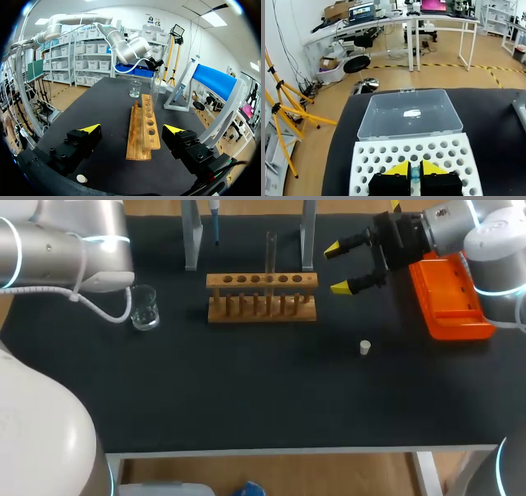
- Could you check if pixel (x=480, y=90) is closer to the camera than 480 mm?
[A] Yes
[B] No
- [A]
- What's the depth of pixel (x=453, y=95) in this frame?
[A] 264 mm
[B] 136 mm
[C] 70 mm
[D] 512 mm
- [A]
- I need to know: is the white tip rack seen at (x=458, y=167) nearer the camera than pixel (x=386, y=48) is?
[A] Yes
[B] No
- [A]
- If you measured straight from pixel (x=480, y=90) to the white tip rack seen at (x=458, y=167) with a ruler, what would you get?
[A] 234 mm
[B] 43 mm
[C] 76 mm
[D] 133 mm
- [A]
